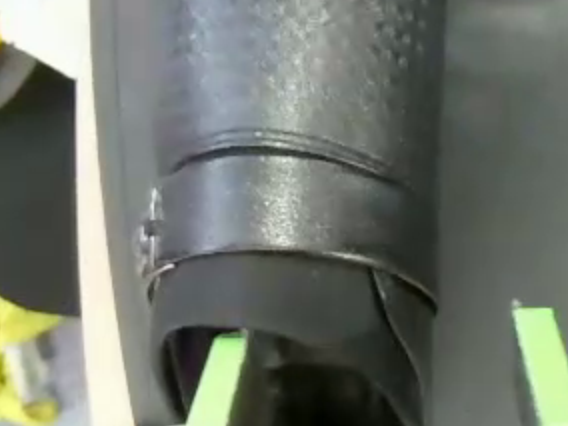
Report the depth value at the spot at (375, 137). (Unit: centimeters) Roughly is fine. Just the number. 16
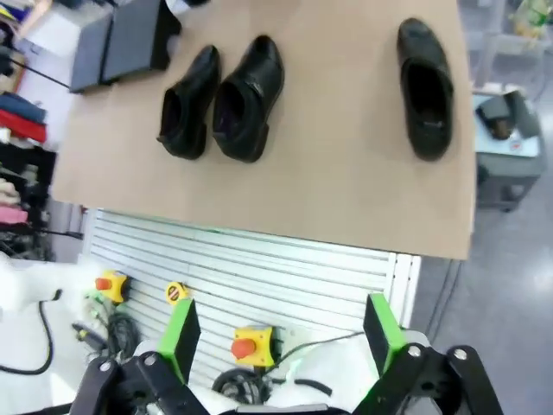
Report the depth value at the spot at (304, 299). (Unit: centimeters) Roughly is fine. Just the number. 63
